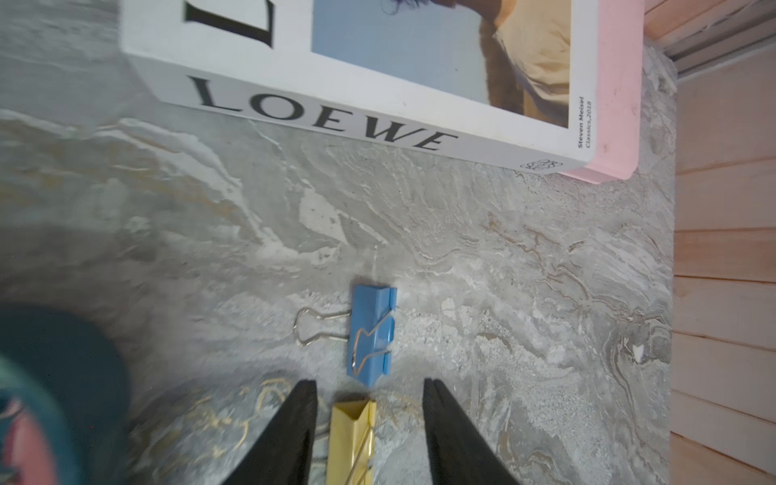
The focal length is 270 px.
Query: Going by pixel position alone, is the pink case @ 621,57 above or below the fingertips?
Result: above
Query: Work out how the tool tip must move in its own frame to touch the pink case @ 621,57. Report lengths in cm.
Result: right by 21.0 cm, up by 11.4 cm and forward by 20.9 cm
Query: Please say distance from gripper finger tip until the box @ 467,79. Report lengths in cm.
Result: 16.0 cm
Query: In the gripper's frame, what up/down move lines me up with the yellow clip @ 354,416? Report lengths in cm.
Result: down by 6.6 cm
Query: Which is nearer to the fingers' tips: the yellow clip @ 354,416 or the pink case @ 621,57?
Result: the yellow clip
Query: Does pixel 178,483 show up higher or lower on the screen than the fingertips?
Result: lower
